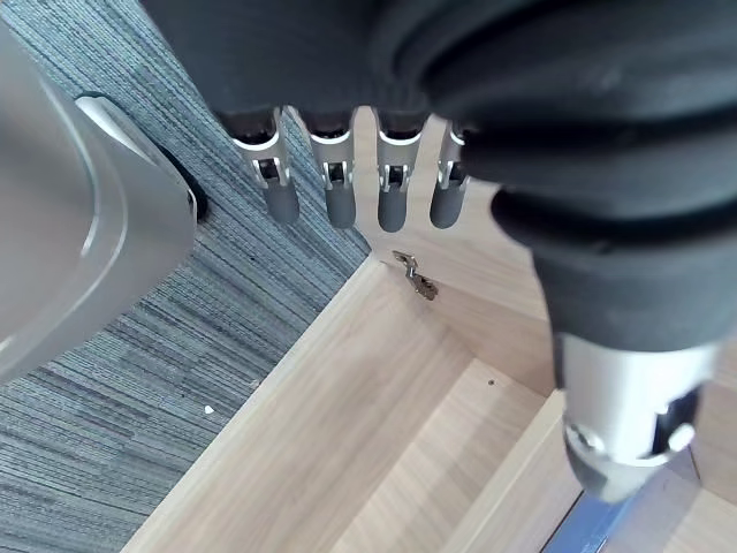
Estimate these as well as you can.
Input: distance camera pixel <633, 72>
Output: That's 3.6 cm.
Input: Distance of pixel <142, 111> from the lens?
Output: About 45.6 cm from the camera.
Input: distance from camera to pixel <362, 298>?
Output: 60.9 cm.
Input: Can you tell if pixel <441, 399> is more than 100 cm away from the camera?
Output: nope
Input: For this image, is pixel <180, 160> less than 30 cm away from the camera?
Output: nope
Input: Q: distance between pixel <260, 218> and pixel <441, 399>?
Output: Just about 52.0 cm.
